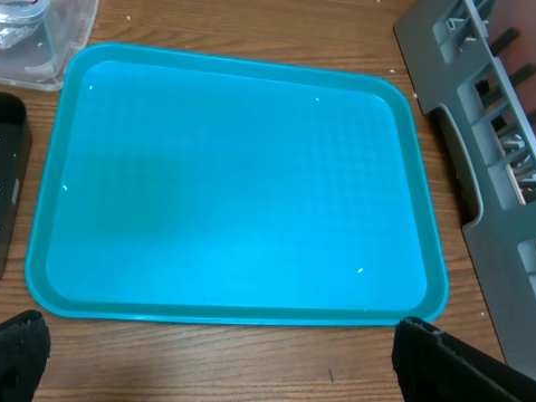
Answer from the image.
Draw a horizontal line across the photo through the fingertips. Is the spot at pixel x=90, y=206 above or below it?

above

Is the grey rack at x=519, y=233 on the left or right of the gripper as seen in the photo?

right

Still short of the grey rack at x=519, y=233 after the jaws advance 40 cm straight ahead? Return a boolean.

false

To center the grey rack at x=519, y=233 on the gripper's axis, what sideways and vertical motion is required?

right: 29.4 cm, down: 11.2 cm

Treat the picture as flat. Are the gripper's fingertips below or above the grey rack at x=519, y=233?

below

